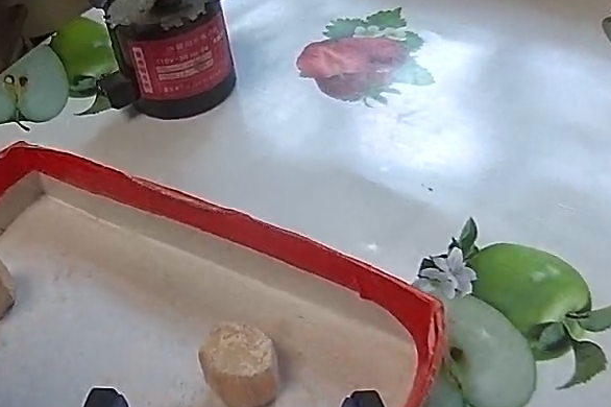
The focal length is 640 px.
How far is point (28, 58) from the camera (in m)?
0.340
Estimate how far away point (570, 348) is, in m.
0.199
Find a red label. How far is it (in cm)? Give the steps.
Position in the image: (192, 62)
Opposite edges: (136, 77), (229, 46)
Size in pixels = sqrt((229 - 136)^2 + (77 - 46)^2) = 98 px
Actual size: about 4.8 cm
Depth = focal length * actual size / size in pixels = 640 * 4.8 / 98 = 31.3 cm
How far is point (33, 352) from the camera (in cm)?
23.6
